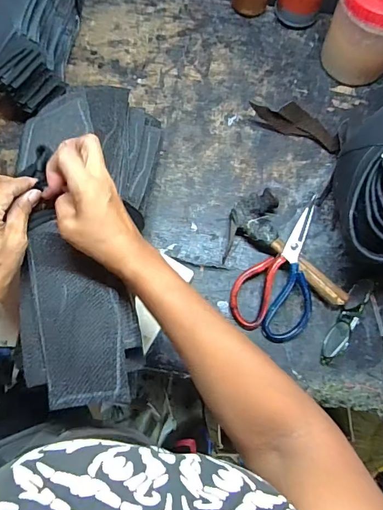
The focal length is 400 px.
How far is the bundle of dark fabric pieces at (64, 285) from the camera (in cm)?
46.3
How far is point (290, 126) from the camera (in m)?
0.586
